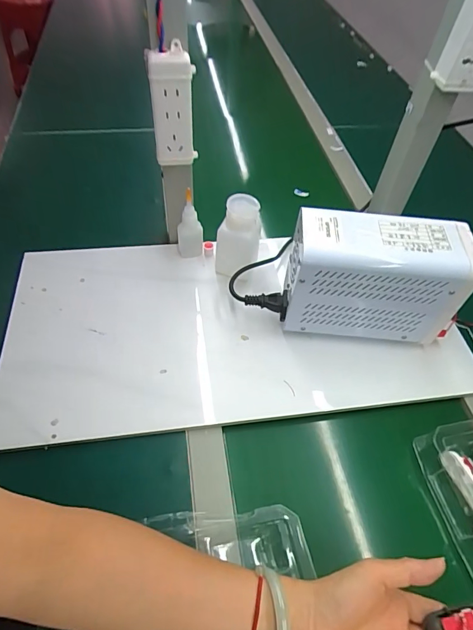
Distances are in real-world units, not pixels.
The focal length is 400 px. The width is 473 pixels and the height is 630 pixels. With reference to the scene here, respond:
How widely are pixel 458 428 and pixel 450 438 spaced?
14 mm

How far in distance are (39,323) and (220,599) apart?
1.275 feet

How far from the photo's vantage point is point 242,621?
0.30 metres

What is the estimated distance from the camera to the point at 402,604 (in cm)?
33.5

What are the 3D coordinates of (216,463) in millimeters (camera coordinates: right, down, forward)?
(-22, 160, 430)

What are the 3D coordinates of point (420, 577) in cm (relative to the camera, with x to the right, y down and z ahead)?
(14.6, 20.9, 31.8)

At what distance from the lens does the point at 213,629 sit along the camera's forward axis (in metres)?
0.30

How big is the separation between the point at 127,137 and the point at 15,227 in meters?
0.44

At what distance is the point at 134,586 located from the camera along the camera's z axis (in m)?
0.29

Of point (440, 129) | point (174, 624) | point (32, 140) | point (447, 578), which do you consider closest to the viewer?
point (174, 624)

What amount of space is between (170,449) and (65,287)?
0.28 m

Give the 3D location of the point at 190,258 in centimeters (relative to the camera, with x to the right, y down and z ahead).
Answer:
(-7.0, -8.6, 61.0)

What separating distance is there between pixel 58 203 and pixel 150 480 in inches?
32.78

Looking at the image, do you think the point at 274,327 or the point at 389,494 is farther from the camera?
the point at 389,494

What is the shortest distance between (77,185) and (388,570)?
0.96 metres

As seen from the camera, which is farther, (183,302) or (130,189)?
(130,189)

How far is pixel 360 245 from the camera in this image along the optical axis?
42.5cm

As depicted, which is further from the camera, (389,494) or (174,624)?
(389,494)

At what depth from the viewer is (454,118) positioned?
536 millimetres

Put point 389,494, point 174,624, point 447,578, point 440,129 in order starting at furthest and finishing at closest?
point 389,494, point 440,129, point 447,578, point 174,624

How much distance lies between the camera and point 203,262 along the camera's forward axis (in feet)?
2.00

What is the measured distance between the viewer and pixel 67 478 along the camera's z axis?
1.335ft

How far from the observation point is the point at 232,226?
53.6 centimetres
